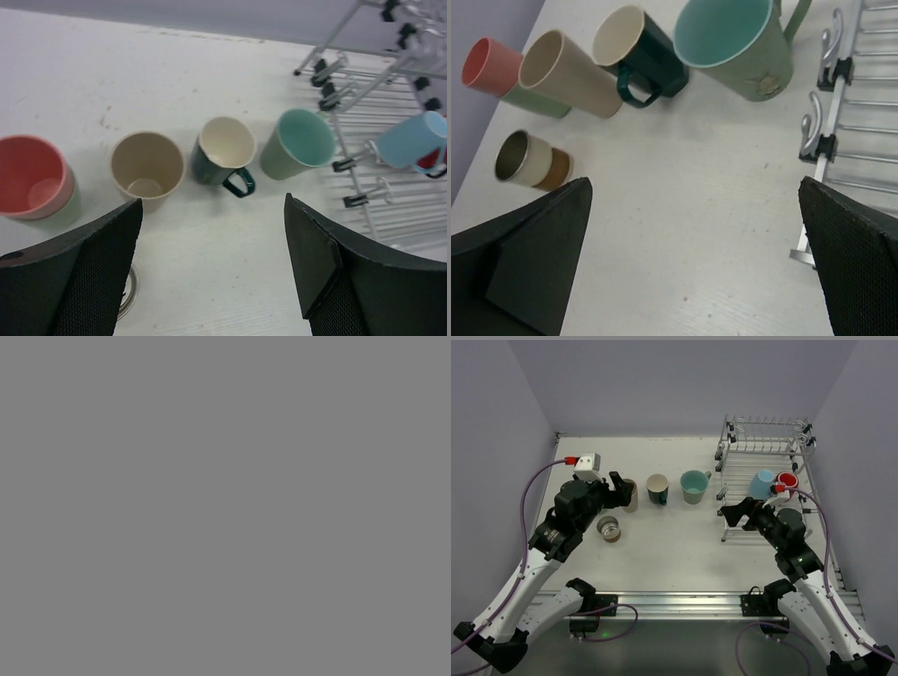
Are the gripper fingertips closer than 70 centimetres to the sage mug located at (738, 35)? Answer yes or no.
Yes.
